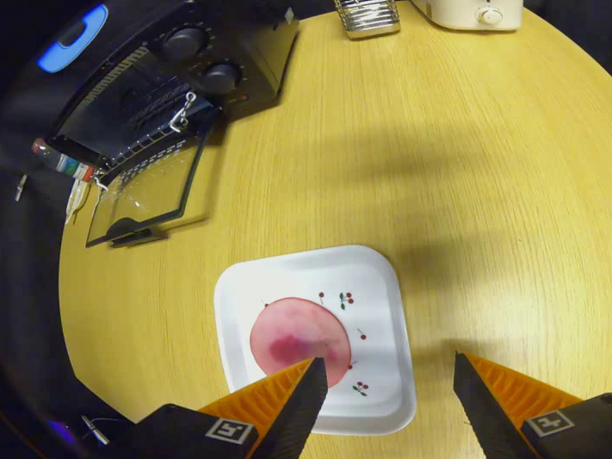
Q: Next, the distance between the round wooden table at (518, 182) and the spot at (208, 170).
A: 31cm
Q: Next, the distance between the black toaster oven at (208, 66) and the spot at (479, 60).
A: 29cm
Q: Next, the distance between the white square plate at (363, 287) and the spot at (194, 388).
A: 23cm
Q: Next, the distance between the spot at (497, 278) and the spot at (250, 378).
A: 22cm
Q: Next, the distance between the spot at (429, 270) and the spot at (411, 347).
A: 6cm
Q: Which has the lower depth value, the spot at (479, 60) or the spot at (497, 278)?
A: the spot at (497, 278)
